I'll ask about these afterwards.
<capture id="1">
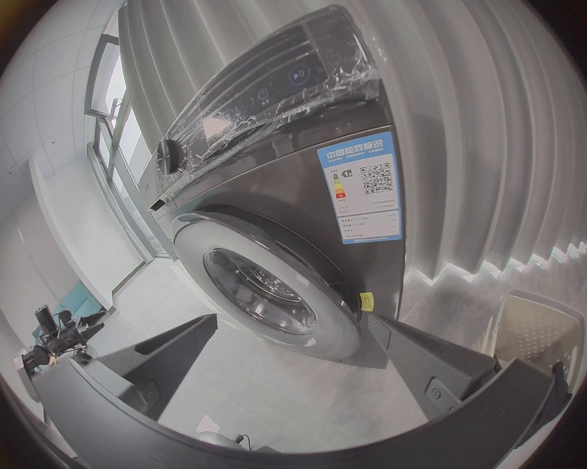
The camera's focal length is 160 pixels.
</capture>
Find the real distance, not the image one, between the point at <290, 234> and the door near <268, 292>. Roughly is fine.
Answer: approximately 38 cm
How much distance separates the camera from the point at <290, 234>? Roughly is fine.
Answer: approximately 21 cm
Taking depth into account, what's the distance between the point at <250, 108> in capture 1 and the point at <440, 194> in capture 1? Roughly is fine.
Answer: approximately 63 cm
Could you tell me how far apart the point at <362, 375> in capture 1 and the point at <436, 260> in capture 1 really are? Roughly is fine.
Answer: approximately 56 cm
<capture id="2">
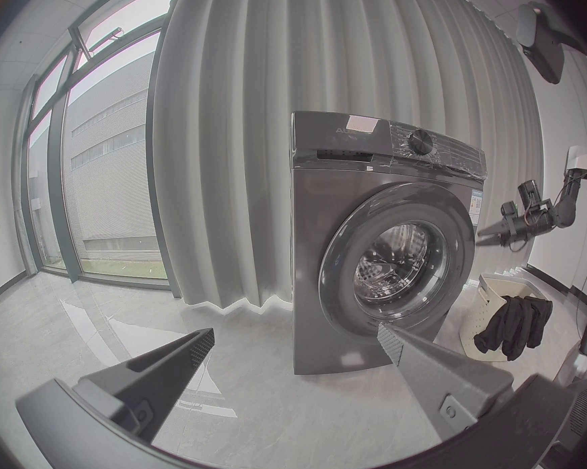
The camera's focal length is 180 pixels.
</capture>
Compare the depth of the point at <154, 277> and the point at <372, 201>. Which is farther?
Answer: the point at <154, 277>
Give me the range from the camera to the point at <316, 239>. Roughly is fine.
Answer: approximately 40 cm
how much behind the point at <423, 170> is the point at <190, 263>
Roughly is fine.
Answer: approximately 54 cm
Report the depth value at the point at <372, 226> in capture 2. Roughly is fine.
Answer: approximately 36 cm
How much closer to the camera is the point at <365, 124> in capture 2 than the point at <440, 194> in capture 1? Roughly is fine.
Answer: 11 cm
